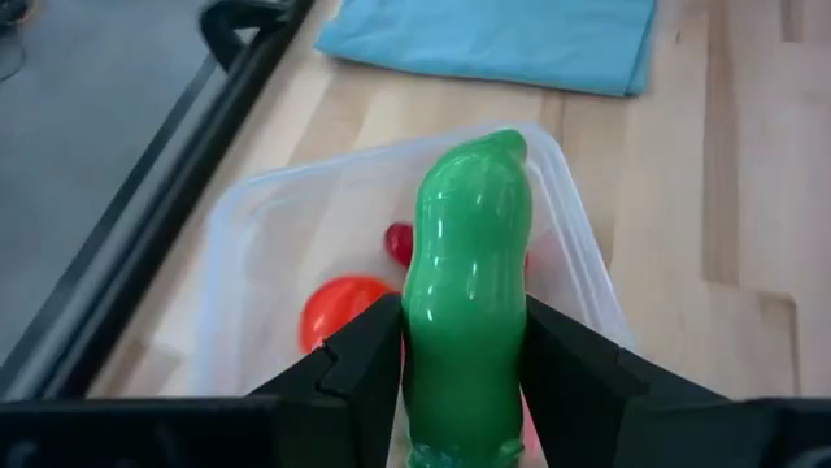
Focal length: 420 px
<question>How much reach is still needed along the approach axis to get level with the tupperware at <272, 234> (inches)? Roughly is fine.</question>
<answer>7 inches.</answer>
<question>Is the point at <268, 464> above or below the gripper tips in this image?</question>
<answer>Below.</answer>
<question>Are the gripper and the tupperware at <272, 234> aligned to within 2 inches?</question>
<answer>No.</answer>
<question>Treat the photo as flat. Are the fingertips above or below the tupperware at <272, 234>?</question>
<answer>Below.</answer>
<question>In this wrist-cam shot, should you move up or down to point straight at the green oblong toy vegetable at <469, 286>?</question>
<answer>Up.</answer>
